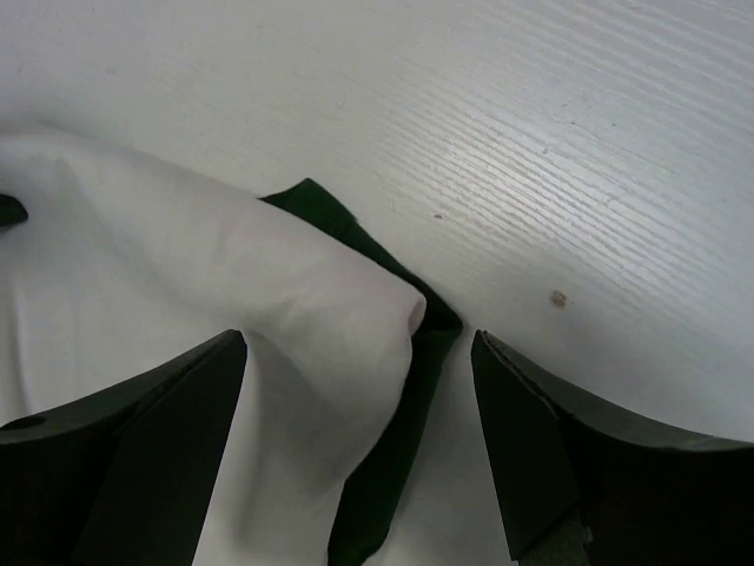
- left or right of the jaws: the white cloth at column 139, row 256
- Left
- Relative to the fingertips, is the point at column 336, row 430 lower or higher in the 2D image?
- Lower
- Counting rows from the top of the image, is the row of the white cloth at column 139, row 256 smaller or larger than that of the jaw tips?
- Smaller
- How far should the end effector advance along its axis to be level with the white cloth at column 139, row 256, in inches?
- 2.5 in
